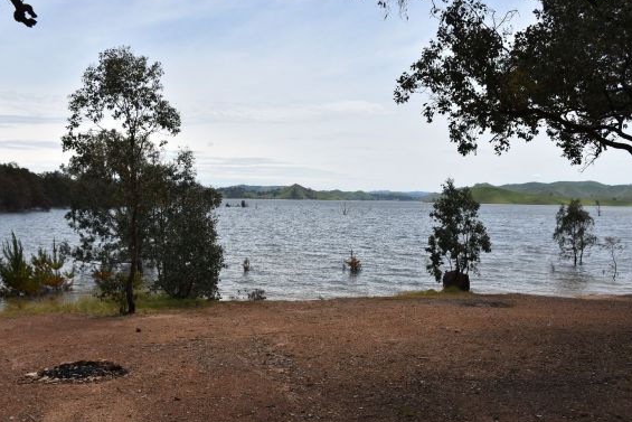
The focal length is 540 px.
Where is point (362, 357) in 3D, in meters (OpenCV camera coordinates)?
(1.06, 3.29, 12.20)

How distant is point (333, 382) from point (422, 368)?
200 centimetres

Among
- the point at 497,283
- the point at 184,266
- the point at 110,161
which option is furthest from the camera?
the point at 497,283

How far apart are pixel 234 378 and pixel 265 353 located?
2255mm

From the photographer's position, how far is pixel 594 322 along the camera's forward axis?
54.6 ft

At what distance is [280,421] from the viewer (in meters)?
8.24

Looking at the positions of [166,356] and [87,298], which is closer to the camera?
[166,356]

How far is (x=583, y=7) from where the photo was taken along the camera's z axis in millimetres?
10365

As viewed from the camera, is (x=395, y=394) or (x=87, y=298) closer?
(x=395, y=394)

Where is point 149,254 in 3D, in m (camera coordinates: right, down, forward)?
(-8.85, 2.32, 28.87)

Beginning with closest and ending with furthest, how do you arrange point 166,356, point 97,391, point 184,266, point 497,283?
point 97,391 → point 166,356 → point 184,266 → point 497,283

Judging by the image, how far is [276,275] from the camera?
4445 centimetres

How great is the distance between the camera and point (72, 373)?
11.2 metres

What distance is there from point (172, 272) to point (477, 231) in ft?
62.5

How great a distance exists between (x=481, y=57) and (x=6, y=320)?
17.8 m

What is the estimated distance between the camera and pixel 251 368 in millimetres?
11390

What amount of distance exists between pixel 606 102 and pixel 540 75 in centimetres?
199

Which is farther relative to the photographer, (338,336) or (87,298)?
(87,298)

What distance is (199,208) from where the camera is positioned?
24.6 m

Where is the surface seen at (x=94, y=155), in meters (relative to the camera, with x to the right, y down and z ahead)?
(-7.21, -1.82, 17.72)

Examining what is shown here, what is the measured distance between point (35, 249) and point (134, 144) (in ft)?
173

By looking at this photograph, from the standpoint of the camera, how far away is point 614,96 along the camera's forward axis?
1242 centimetres

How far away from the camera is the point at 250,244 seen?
7348 centimetres
